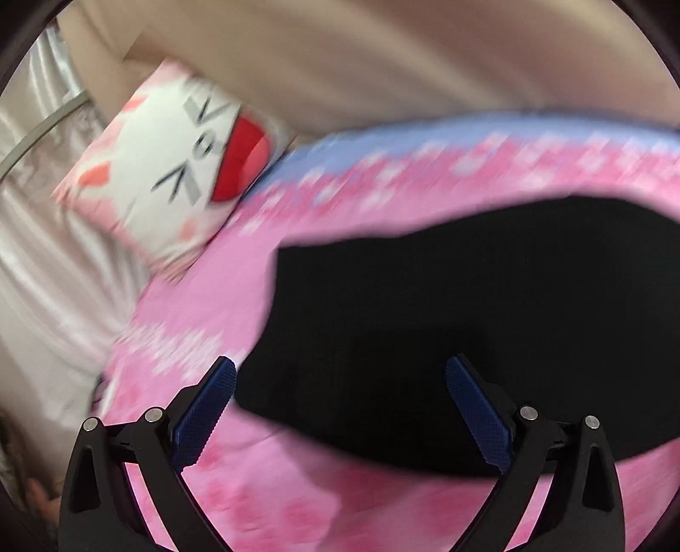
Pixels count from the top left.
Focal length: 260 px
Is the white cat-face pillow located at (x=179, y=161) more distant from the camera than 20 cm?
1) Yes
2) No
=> 1
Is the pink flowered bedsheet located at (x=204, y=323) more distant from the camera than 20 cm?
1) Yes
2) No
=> 1
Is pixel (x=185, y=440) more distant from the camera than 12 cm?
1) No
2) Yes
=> 1
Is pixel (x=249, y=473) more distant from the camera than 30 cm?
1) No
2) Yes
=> 1
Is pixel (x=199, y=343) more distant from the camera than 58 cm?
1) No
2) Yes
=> 1
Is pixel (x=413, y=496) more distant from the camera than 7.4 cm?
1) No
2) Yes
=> 2
